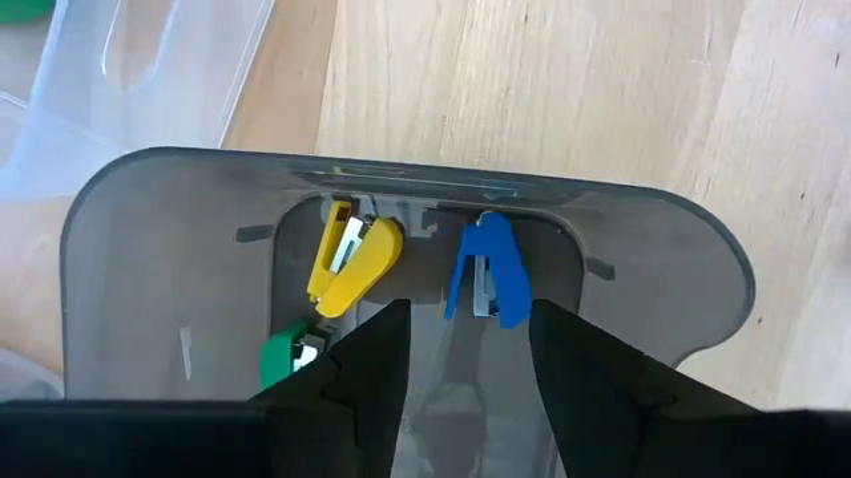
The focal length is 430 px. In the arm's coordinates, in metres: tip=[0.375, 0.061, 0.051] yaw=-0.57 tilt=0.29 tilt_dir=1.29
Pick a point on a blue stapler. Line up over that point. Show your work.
Blue stapler: at (503, 287)
Where the gripper would land: (468, 283)
Error right in the picture: about 0.012 m
Error up in the picture: about 0.001 m
Picture right, in the arm's axes = (cos(yaw), sin(yaw)) = (cos(-0.57), sin(-0.57)) = (0.842, -0.540)
Picture up, in the arm's axes = (-sin(yaw), cos(yaw)) = (0.540, 0.842)
Move = error right * picture right + error up * picture up = 0.012 * (0.842, -0.540) + 0.001 * (0.540, 0.842) = (0.011, -0.006) m
New position = tip + move = (0.375, 0.061) + (0.011, -0.006) = (0.386, 0.055) m
Length of the move = sqrt(0.011^2 + (-0.006)^2) = 0.013 m
Lined up before moving (within 0.02 m)? 0.013 < 0.02, so yes
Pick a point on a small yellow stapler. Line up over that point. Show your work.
Small yellow stapler: at (359, 251)
Where the gripper would land: (468, 283)
Error right in the picture: about -0.039 m
Error up in the picture: about 0.013 m
Picture right, in the arm's axes = (cos(yaw), sin(yaw)) = (cos(-0.57), sin(-0.57)) = (0.842, -0.540)
Picture up, in the arm's axes = (-sin(yaw), cos(yaw)) = (0.540, 0.842)
Move = error right * picture right + error up * picture up = -0.039 * (0.842, -0.540) + 0.013 * (0.540, 0.842) = (-0.026, 0.032) m
New position = tip + move = (0.375, 0.061) + (-0.026, 0.032) = (0.349, 0.093) m
Length of the move = sqrt((-0.026)^2 + 0.032^2) = 0.041 m
Lined up before moving (within 0.02 m)? 0.041 >= 0.02, so no
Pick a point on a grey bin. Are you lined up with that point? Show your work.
Grey bin: at (193, 226)
Where the gripper would land: (468, 283)
Error right in the picture: about -0.110 m
Error up in the picture: about 0.022 m
Picture right, in the arm's axes = (cos(yaw), sin(yaw)) = (cos(-0.57), sin(-0.57)) = (0.842, -0.540)
Picture up, in the arm's axes = (-sin(yaw), cos(yaw)) = (0.540, 0.842)
Move = error right * picture right + error up * picture up = -0.110 * (0.842, -0.540) + 0.022 * (0.540, 0.842) = (-0.081, 0.078) m
New position = tip + move = (0.375, 0.061) + (-0.081, 0.078) = (0.294, 0.139) m
Length of the move = sqrt((-0.081)^2 + 0.078^2) = 0.112 m
Lined up (within 0.02 m)? 0.112 >= 0.02, so no
